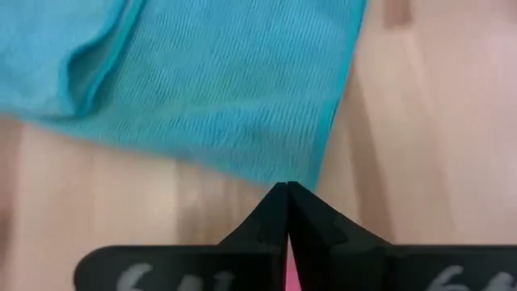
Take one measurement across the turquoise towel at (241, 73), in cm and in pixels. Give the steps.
Actual size: about 14.0 cm
Opposite edges: (97, 38), (340, 98)
Size in the image = sqrt((340 - 97)^2 + (98 - 38)^2) = 250 px
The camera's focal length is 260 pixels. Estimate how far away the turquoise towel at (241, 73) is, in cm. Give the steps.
Depth = focal length * actual size / size in the image = 260 * 14.0 / 250 = 14.6 cm
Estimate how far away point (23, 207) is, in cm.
13.8
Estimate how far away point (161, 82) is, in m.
0.143
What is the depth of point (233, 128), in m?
0.131
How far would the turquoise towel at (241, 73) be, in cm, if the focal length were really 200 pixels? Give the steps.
Depth = focal length * actual size / size in the image = 200 * 14.0 / 250 = 11.2 cm
